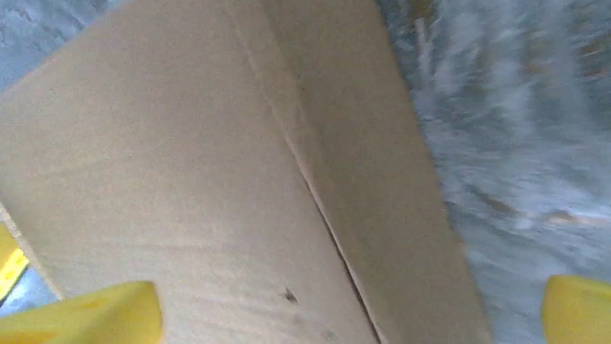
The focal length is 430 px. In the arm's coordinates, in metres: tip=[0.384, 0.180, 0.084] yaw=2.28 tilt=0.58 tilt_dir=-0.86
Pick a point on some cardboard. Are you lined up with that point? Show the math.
Cardboard: at (219, 146)
Going straight down, the gripper lands at: (455, 173)
Error right in the picture ≈ -0.047 m
Error up in the picture ≈ 0.022 m
Picture right, in the arm's axes = (cos(yaw), sin(yaw)) = (cos(2.28), sin(2.28)) = (-0.651, 0.759)
Picture up, in the arm's axes = (-sin(yaw), cos(yaw)) = (-0.759, -0.651)
Move = error right · picture right + error up · picture up = -0.047 · (-0.651, 0.759) + 0.022 · (-0.759, -0.651) = (0.014, -0.050) m
Goal = tip + move = (0.384, 0.180) + (0.014, -0.050) = (0.398, 0.130) m
Distance to move = √(0.014² + (-0.050)²) = 0.052 m
Lined up (within 0.02 m)? 0.052 ≥ 0.02, so no
